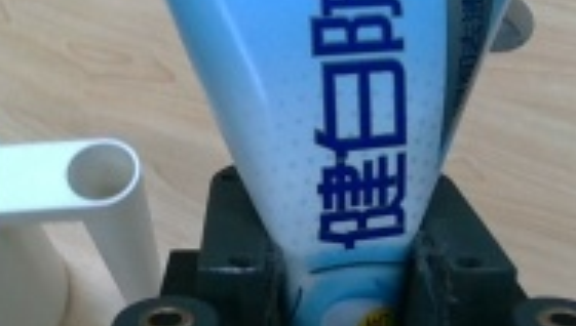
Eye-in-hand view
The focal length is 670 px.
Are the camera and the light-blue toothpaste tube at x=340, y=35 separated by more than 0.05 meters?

Yes

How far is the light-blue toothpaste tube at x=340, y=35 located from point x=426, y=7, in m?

roughly 0.01 meters

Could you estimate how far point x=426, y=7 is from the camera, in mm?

I'd estimate 75 millimeters.

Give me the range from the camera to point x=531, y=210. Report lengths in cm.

That's 30 centimeters.

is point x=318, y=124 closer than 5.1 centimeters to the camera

No

